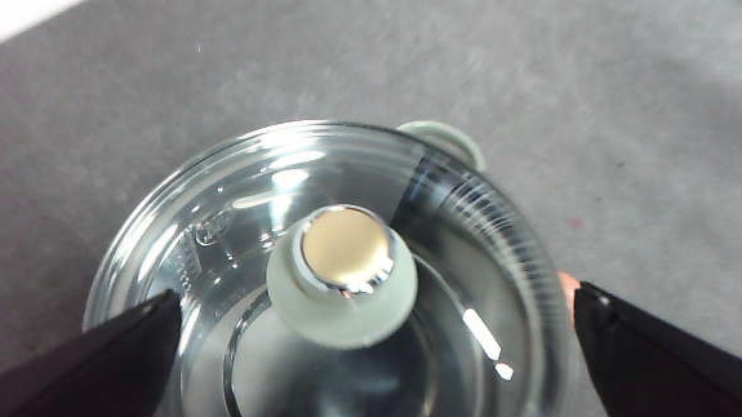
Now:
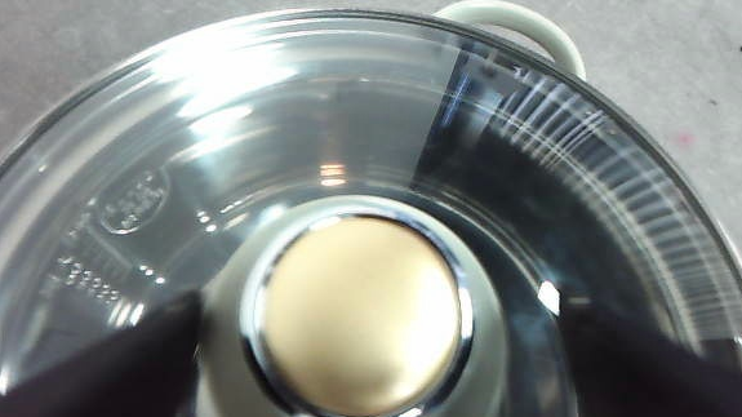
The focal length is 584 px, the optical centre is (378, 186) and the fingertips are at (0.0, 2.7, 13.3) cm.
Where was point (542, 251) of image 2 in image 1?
[464, 283]
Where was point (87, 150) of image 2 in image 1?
[203, 185]
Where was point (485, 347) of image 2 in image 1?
[402, 277]
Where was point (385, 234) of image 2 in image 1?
[362, 217]
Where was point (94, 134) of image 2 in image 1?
[209, 177]
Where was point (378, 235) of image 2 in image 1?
[357, 221]
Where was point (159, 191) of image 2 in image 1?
[226, 222]
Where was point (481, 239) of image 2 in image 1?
[429, 273]
